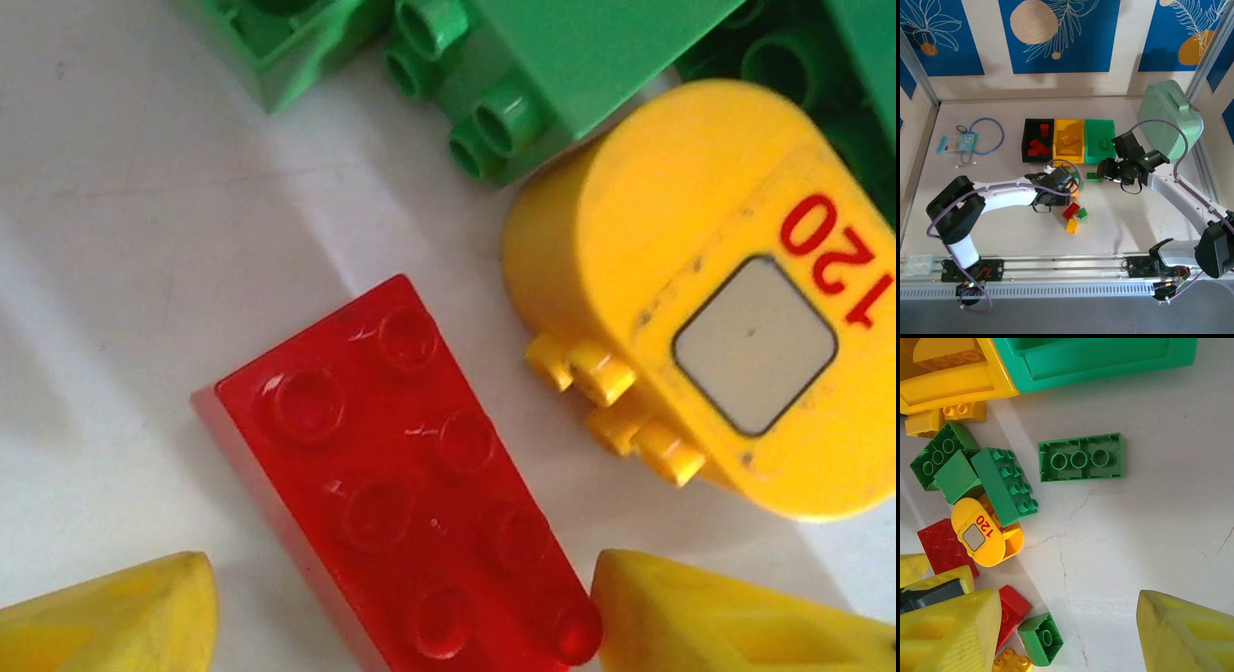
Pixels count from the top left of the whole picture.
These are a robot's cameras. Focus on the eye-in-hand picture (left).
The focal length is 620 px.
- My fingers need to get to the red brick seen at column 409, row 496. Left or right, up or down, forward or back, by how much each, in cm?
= right 0.1; up 1.8; back 0.1
